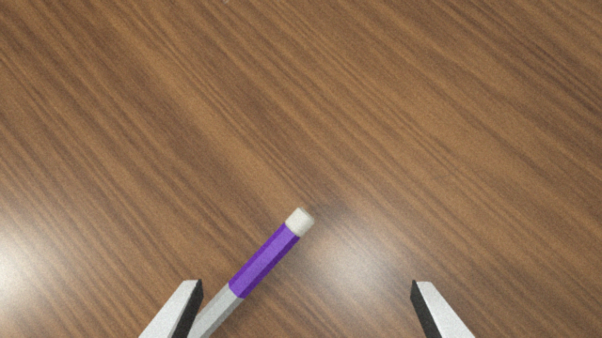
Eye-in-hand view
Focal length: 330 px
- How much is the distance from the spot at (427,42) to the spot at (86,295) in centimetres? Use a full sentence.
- The distance separating the spot at (427,42) and the spot at (86,295) is roughly 18.2 centimetres.
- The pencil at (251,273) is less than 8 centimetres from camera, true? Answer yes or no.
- no
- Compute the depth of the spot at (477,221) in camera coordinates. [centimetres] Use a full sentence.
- Along the camera's viewing axis, the spot at (477,221) is 12.9 centimetres out.
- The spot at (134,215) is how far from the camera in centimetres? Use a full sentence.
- The spot at (134,215) has a depth from the camera of 14.2 centimetres.
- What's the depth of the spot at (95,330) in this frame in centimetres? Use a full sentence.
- The spot at (95,330) sits 13.6 centimetres from the camera.
